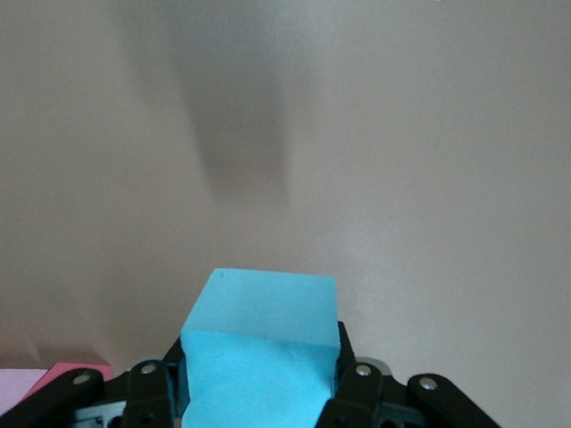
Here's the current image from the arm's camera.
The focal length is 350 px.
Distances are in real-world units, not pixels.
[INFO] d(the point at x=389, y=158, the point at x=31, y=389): 417 millimetres
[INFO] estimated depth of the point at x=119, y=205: 317 millimetres
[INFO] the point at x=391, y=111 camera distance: 284 millimetres
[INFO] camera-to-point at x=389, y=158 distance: 295 millimetres
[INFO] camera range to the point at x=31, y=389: 349 millimetres
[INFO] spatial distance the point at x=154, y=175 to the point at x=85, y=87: 90 millimetres
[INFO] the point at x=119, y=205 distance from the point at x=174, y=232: 55 millimetres
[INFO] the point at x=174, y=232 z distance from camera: 323 millimetres
